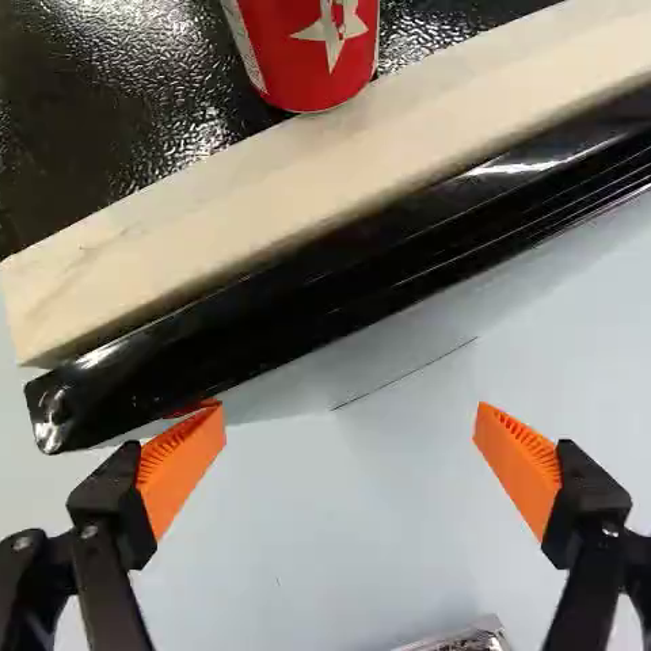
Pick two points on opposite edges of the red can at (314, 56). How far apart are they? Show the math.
Physical span ≈ 5.3 cm
Opposite edges: (242, 56), (376, 56)
Apparent span = 376 - 242 = 134 px
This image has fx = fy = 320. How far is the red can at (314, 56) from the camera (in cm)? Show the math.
Distance = focal length * physical span / apparent span = 320 * 5.3 / 134 = 12.7 cm
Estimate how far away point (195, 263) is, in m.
0.13
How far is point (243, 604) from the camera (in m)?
0.81
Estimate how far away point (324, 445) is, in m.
0.88
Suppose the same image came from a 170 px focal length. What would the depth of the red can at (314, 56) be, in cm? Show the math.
Distance = focal length * physical span / apparent span = 170 * 5.3 / 134 = 6.7 cm
